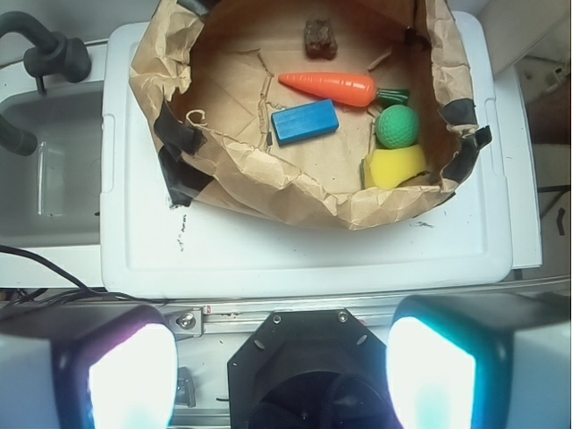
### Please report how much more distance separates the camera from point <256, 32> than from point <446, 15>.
Approximately 97mm

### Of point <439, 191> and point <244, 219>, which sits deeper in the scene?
Point <244, 219>

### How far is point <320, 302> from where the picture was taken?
Approximately 285mm

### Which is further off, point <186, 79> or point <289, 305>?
Point <289, 305>

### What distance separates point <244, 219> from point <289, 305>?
Approximately 94mm

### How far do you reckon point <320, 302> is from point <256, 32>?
Approximately 277mm

